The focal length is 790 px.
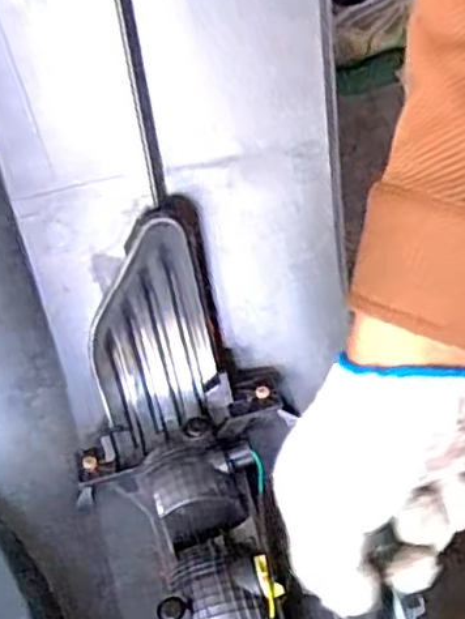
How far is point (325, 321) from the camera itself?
2.135ft

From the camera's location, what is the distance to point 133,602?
609 mm

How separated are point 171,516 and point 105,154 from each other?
27.9 cm

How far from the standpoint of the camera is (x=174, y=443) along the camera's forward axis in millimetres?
643

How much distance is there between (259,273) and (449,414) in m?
0.330

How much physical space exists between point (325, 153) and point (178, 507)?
28.3cm

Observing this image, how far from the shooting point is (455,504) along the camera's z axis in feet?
1.206

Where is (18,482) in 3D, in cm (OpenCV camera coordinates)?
(-17.7, 14.5, 64.9)

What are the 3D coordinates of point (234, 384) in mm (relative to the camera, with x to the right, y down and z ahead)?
(2, 64, 649)

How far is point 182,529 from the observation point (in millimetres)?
600

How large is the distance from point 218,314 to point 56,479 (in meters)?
0.193

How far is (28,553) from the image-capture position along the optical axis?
61.7 cm

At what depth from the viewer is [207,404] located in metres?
0.644

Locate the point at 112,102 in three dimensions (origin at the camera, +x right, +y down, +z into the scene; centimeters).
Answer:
(-8.7, -14.6, 64.0)

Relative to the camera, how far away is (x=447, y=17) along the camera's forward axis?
34.4 centimetres

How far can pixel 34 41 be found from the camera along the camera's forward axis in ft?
2.024

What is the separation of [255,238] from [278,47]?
0.140 metres
